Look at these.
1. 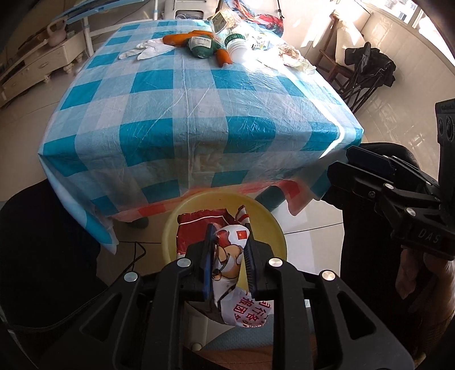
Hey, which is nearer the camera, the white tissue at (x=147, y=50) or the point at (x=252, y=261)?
the point at (x=252, y=261)

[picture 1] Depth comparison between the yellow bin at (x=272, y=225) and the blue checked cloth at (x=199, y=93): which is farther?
the yellow bin

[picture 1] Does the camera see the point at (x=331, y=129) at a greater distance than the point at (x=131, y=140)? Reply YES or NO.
YES

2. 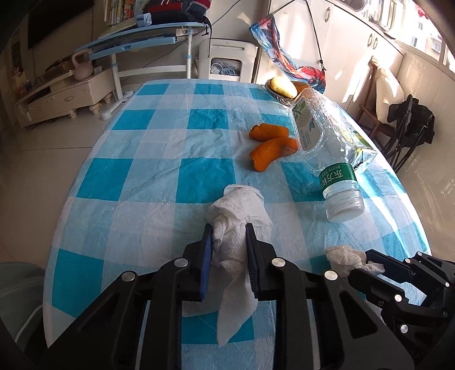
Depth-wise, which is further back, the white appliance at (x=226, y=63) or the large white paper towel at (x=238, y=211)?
the white appliance

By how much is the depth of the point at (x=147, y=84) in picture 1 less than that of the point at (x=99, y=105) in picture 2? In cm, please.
85.8 cm

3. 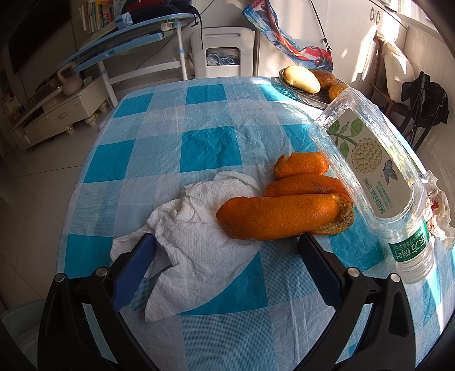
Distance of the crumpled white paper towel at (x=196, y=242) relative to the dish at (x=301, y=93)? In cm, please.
23.9 cm

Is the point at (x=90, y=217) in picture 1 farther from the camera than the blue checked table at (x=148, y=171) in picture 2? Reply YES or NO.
YES

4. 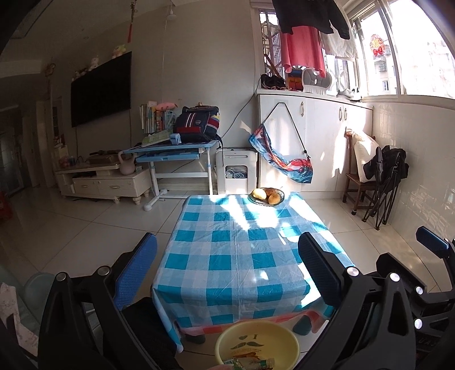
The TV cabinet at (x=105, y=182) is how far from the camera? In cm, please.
152.8 cm

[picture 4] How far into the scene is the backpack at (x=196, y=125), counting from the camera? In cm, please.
119.7 cm

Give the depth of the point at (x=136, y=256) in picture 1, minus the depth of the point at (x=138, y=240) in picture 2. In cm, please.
34.0 cm

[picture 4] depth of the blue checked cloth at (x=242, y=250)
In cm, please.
44.1 cm

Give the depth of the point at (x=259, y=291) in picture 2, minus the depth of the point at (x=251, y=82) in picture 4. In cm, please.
-136.2 cm

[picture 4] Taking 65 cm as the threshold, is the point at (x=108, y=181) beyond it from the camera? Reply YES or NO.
YES

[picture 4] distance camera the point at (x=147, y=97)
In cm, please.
153.4 cm

